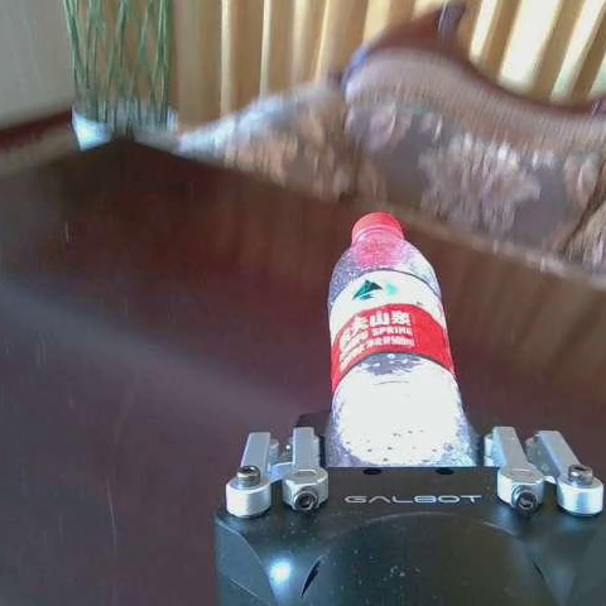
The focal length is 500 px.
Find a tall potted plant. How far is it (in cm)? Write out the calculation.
Position in the image: (121, 38)
Edge pixels: (74, 73), (170, 69)
Size in the image = √((170 − 74)² + (73 − 69)²) = 96 px
Real size ≈ 30.7 cm
Depth = focal length × real size / size in the image = 500 × 30.7 / 96 = 159.9 cm
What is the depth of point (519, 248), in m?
1.292
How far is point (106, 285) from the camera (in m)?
0.310
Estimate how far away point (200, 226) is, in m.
0.378
